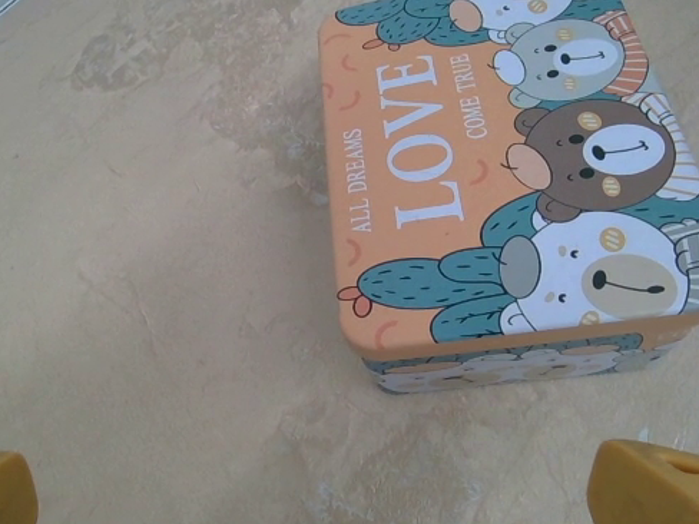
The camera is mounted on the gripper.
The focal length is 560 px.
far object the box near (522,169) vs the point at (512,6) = point at (512,6)
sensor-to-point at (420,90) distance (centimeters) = 24.0
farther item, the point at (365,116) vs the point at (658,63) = point at (658,63)
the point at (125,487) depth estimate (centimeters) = 25.8
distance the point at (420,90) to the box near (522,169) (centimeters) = 5.7
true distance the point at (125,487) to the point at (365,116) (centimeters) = 20.5
